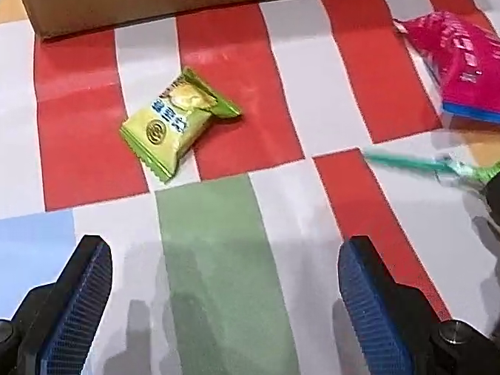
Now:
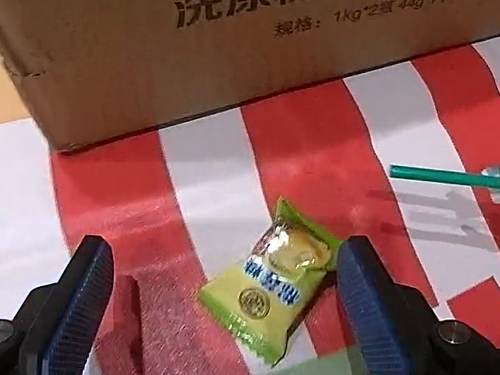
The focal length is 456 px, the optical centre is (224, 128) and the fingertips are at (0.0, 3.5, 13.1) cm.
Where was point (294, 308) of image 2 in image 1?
[183, 136]
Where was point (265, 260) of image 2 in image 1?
[166, 101]
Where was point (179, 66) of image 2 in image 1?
out of view
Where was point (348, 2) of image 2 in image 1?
out of view
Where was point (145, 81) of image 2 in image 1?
out of view
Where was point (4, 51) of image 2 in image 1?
out of view
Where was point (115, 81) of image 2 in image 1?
out of view
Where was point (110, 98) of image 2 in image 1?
out of view
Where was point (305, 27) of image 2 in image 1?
out of view
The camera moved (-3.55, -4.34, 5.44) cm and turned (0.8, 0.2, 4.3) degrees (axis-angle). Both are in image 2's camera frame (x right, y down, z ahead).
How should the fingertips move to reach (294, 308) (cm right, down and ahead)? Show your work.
Match in image 1: (183, 136)
Lens distortion: significant, but it mostly cancels in the depth
With the camera's turn undone = (183, 136) rotated by (-0.8, -0.2, -4.3) degrees = (182, 145)
Disparity in y = 145 - 308 = -163 px
Pixels from centre = 145 - 128 = 17 px
Depth = (focal length × move down - pixels from centre × move ahead) / disparity = (456 × (-4.34) - 17 × 5.44) / (-163) = (-1979.04 - 92.48) / (-163) = -2071.52 / (-163) = 12.7 cm
Right of the camera ≈ 2.1 cm
Down from the camera ≈ 5.4 cm
From the fingertips = (right, down, depth) - fingertips = (2.1, 5.4, 12.7) - (0.0, 3.5, 13.1) = (2.1, 1.9, -0.4) cm
Would closing now pinch that exact spot? maybe
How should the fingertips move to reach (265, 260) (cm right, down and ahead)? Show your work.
Match in image 1: (166, 101)
Lens distortion: small
With the camera's turn undone = (166, 101) rotated by (-0.8, -0.2, -4.3) degrees = (163, 112)
Disparity in y = 112 - 260 = -148 px
Pixels from centre = 112 - 128 = -16 px
Depth = (focal length × move down - pixels from centre × move ahead) / disparity = (456 × (-4.34) - (-16) × 5.44) / (-148) = (-1979.04 - (-87.04)) / (-148) = -1892 / (-148) = 12.8 cm
Right of the camera = (x - centre x) × depth / focal length = (265 - 224) × 12.8 / 456 = 1.2 cm
Down from the camera = (y - centre y) × depth / focal length = (260 - 128) × 12.8 / 456 = 3.7 cm
From the fingertips = (right, down, depth) - fingertips = (1.2, 3.7, 12.8) - (0.0, 3.5, 13.1) = (1.2, 0.2, -0.3) cm
Would closing now pinch that exact spot? yes
